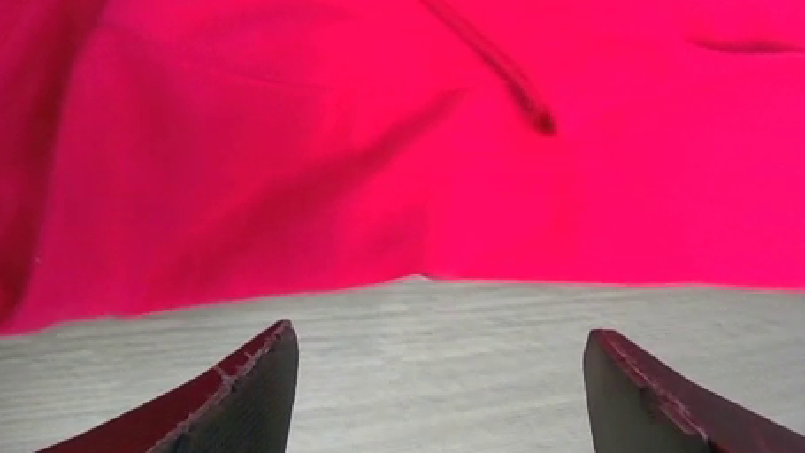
the bright crimson-pink t-shirt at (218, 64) horizontal side vs hand: left
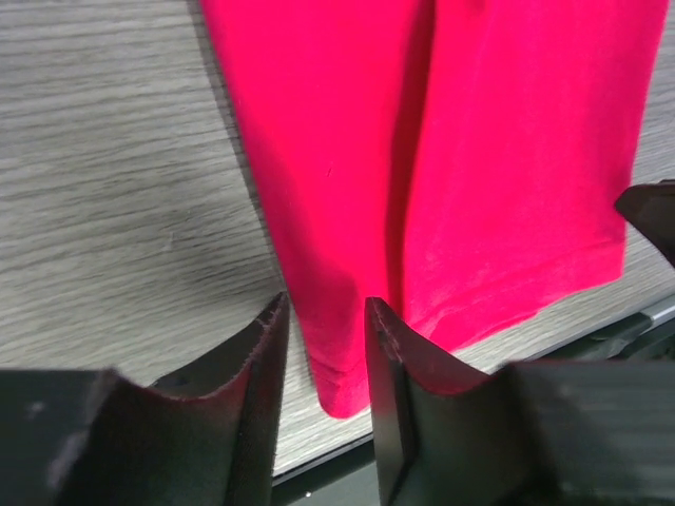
the cloth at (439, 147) horizontal side vs hand: right
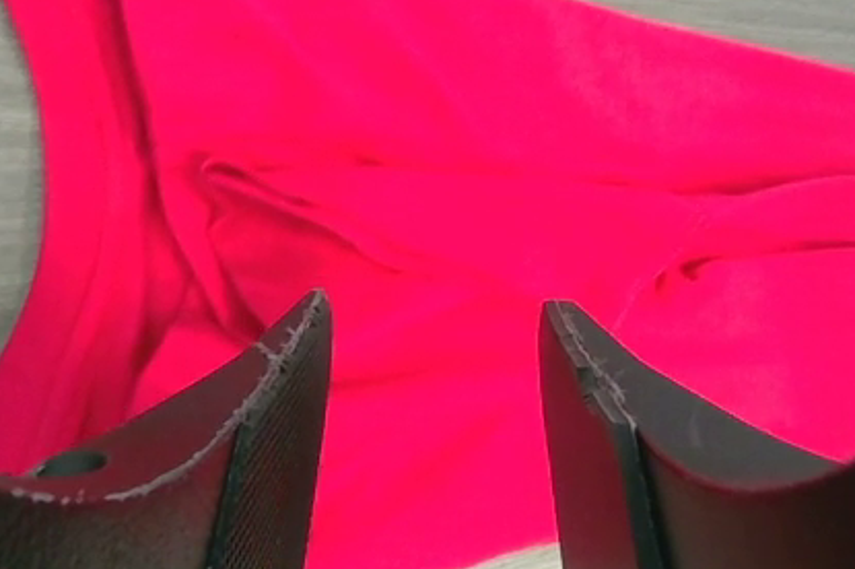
the cloth at (289, 108) horizontal side vs hand: left
